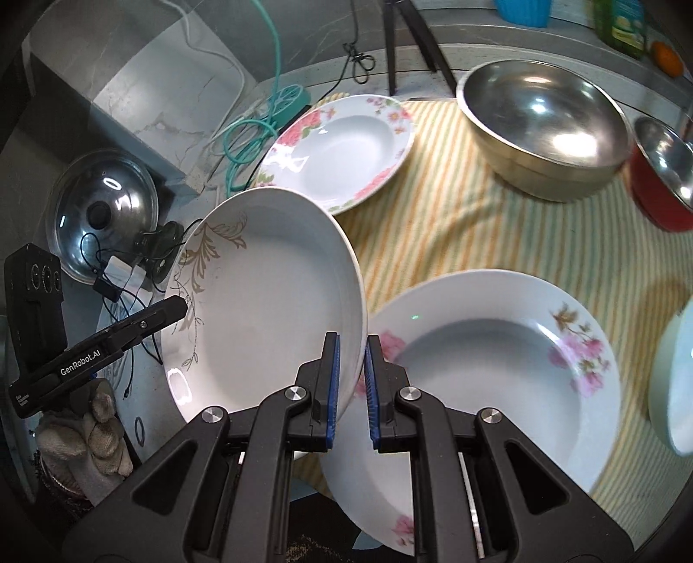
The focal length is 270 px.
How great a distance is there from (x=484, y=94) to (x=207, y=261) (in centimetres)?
26.9

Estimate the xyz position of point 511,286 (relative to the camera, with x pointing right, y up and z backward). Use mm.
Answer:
(99, -7, -140)

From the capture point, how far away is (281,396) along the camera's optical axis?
76mm

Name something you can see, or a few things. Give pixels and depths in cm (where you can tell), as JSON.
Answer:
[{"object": "pot lid", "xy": [101, 212]}, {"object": "red-sided steel bowl", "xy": [663, 173]}, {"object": "large steel bowl", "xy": [541, 125], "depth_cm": 15.9}, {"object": "flowered plate", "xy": [338, 147], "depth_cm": 28.2}]

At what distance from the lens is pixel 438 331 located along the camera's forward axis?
157 millimetres

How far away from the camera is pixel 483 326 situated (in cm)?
14.7

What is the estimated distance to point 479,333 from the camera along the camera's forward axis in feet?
0.490

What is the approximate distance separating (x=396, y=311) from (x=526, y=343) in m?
0.088

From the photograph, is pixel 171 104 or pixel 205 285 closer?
pixel 205 285

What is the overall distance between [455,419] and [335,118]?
31.5cm

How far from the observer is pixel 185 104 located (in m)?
0.380

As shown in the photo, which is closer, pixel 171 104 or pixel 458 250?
pixel 458 250

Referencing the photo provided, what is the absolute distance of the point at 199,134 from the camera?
434 mm

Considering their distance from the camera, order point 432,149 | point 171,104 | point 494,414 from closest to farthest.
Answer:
1. point 494,414
2. point 432,149
3. point 171,104

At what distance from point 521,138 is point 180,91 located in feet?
1.872

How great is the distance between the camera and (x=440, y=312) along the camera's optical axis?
15.7cm

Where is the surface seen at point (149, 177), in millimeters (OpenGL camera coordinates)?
(-455, 220, -457)

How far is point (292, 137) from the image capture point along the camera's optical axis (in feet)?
0.958
